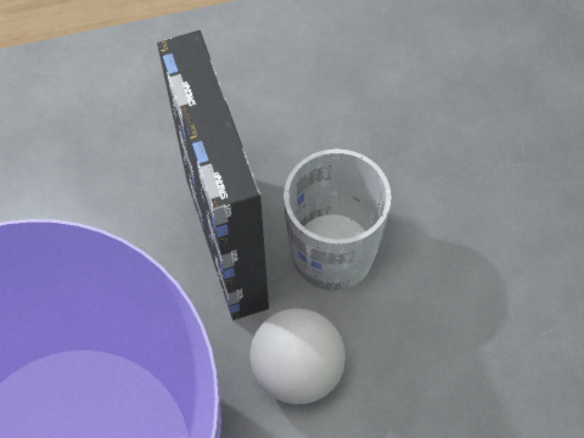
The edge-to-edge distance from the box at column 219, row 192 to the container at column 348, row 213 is 2.5 centimeters.
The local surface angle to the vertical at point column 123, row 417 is 90°.
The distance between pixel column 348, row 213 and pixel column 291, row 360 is 14.9 centimeters.
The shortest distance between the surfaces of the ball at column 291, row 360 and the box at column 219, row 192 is 1.8 centimeters.
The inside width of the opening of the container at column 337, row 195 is 6.6 centimeters.
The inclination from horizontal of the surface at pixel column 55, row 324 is 73°.
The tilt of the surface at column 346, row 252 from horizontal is 89°.
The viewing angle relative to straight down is 26°.
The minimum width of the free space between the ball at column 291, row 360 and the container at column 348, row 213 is 3.0 centimeters.
